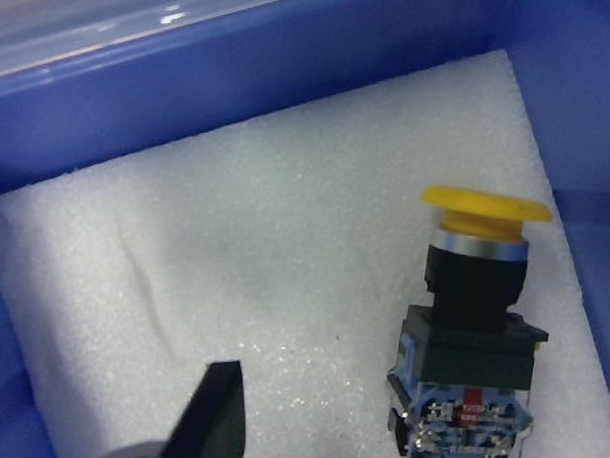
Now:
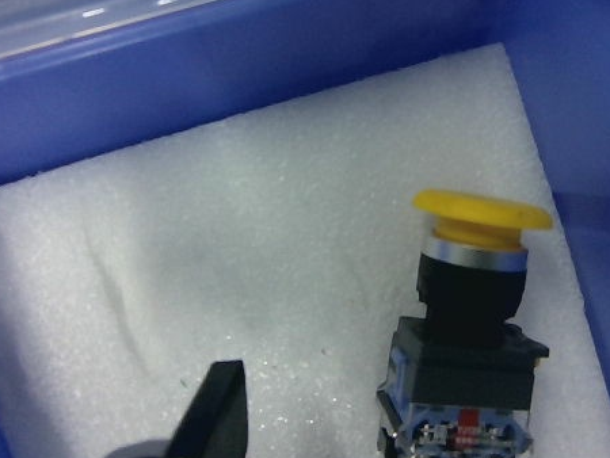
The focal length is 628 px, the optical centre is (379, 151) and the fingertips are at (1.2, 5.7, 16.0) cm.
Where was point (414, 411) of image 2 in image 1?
[422, 390]
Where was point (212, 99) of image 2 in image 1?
[234, 102]
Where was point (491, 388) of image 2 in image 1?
[494, 369]
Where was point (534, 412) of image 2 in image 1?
[534, 394]
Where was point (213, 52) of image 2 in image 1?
[232, 59]
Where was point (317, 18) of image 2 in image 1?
[330, 27]
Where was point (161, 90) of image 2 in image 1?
[187, 93]
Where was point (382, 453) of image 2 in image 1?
[393, 432]
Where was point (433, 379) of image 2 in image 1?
[440, 360]
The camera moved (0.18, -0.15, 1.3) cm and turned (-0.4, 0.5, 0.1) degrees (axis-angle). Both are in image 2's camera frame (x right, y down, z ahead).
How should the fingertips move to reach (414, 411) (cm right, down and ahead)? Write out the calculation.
In image 1: (422, 390)
Lens distortion: small
Without the rotation = (422, 390) rotated by (0.4, -0.5, -0.1) degrees = (417, 385)
Disparity in y = 385 − 411 = -26 px
Pixels from centre = 385 − 151 = 234 px
Depth = (focal length × move down − pixels from centre × move ahead) ÷ disparity = (628 × (-0.15) − 234 × 1.3) ÷ (-26) = (-94.2 − 304.2) ÷ (-26) = -398.4 ÷ (-26) = 15.3 cm
Right of the camera = (x − centre x) × depth ÷ focal length = (414 − 379) × 15.3 ÷ 628 = 0.9 cm
Down from the camera = (y − centre y) × depth ÷ focal length = (411 − 151) × 15.3 ÷ 628 = 6.3 cm
Offset = (right, down, depth) − fingertips = (0.9, 6.3, 15.3) − (1.2, 5.7, 16.0) = (-0.3, 0.6, -0.7) cm
Between the fingers? yes
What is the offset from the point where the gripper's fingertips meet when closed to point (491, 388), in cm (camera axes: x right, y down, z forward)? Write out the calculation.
In image 1: (494, 369)
Lens distortion: small
Without the rotation = (494, 369) rotated by (0.4, -0.5, -0.1) degrees = (488, 364)
Disparity in y = 364 − 388 = -24 px
Pixels from centre = 364 − 151 = 213 px
Depth = (focal length × move down − pixels from centre × move ahead) ÷ disparity = (628 × (-0.15) − 213 × 1.3) ÷ (-24) = (-94.2 − 276.9) ÷ (-24) = -371.1 ÷ (-24) = 15.5 cm
Right of the camera = (x − centre x) × depth ÷ focal length = (491 − 379) × 15.5 ÷ 628 = 2.8 cm
Down from the camera = (y − centre y) × depth ÷ focal length = (388 − 151) × 15.5 ÷ 628 = 5.8 cm
Offset = (right, down, depth) − fingertips = (2.8, 5.8, 15.5) − (1.2, 5.7, 16.0) = (1.6, 0.1, -0.5) cm
Between the fingers? yes
